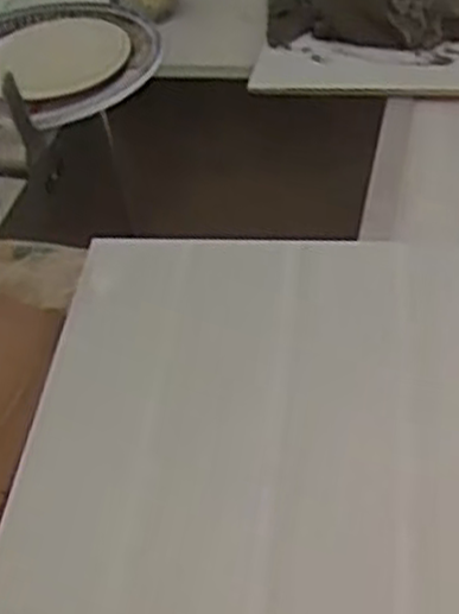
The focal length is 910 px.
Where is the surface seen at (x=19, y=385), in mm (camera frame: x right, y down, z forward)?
(-135, 51, 590)

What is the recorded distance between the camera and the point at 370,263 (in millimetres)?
622

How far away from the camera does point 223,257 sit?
24.90 inches

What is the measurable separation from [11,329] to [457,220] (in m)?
0.345

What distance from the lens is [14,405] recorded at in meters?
0.579

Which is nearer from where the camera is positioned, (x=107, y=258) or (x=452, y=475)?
(x=452, y=475)

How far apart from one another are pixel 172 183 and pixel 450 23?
1.054 ft

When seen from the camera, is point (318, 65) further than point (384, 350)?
Yes

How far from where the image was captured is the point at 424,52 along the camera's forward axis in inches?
36.08

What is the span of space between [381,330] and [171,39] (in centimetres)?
58.6

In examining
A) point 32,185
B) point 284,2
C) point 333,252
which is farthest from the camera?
point 284,2

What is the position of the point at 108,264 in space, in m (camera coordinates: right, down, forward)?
(-0.084, -0.029, 0.640)

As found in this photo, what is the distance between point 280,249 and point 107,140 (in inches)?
13.35

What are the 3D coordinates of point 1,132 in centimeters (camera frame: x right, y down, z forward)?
(-17.9, -13.7, 73.9)

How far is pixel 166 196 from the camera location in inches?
35.99

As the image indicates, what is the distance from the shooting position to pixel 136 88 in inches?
35.64

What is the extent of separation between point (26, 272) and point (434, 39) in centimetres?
50.0

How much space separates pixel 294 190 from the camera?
2.770 ft

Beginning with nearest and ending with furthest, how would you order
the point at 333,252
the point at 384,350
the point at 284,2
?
1. the point at 384,350
2. the point at 333,252
3. the point at 284,2

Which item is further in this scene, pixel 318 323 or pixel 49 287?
pixel 49 287

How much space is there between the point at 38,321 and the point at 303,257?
0.186 m

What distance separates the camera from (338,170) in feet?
2.696

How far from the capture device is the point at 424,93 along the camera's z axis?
869mm
